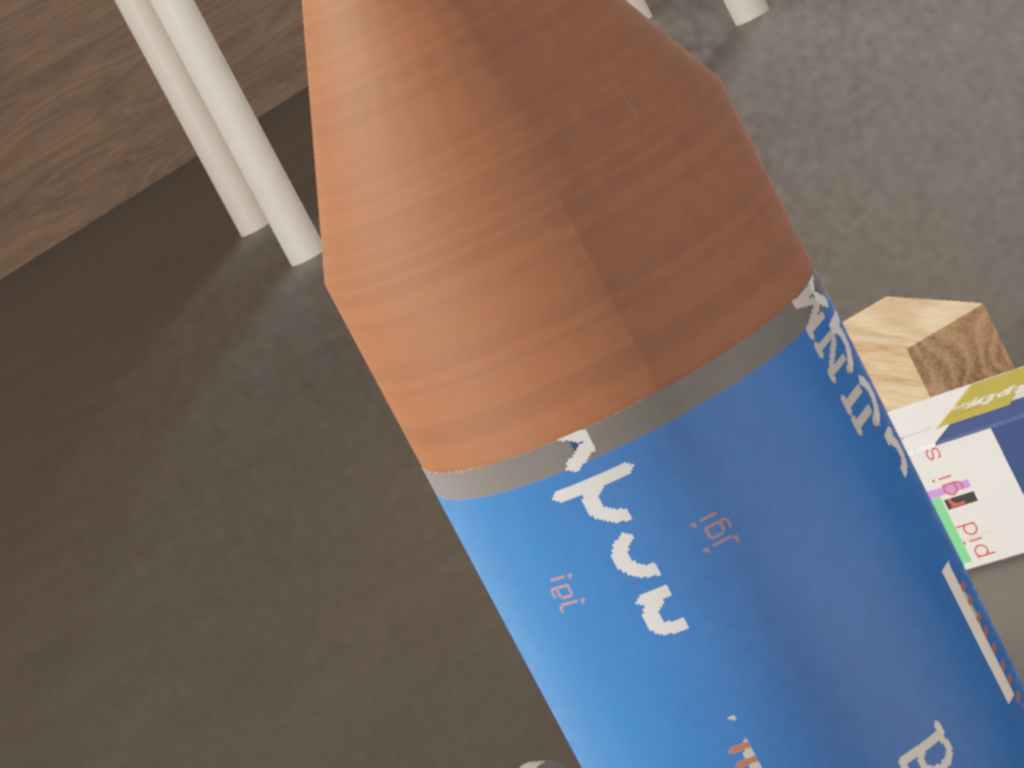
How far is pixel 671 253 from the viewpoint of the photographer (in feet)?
1.581

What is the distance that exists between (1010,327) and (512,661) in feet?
0.721

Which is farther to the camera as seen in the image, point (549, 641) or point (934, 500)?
point (934, 500)

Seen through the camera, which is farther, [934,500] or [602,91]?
[934,500]

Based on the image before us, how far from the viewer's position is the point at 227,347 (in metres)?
1.970

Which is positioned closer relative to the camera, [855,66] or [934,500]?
[934,500]

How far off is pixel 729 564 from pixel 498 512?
0.130 ft

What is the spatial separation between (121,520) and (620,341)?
1095 millimetres

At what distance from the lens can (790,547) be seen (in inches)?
19.28

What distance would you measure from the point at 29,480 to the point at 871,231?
717 millimetres

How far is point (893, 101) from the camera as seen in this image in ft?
5.222

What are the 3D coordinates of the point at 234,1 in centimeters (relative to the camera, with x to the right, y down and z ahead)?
(-36.1, -49.7, 390.1)

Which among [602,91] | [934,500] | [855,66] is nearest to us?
[602,91]

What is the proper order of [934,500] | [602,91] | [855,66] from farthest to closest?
1. [855,66]
2. [934,500]
3. [602,91]

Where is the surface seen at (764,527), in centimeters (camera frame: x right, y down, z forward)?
(4.1, 2.3, 48.8)

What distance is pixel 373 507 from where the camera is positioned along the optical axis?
1276mm

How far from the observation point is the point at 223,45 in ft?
12.669

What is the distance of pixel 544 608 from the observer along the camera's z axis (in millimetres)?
502

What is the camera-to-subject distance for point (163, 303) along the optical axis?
2397 mm

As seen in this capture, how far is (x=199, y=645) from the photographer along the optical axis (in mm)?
1193

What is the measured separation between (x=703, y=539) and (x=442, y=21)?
3.69 inches

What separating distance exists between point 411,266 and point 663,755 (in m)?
0.093

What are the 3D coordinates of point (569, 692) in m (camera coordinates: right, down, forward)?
(0.010, 0.052, 0.510)
